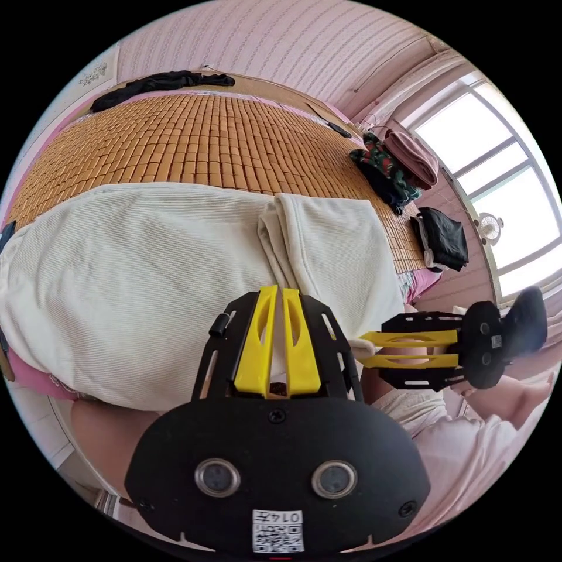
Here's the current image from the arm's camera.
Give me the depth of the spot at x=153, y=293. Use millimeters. 136mm.
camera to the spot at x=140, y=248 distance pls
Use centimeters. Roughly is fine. 14cm.
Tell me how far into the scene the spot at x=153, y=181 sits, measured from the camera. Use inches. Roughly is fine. Somewhere near 7in.
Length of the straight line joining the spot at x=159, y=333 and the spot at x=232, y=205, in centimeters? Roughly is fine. Around 17cm, point to point.
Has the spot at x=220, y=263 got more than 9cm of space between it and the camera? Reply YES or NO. YES.
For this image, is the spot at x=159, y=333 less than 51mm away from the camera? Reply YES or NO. NO.
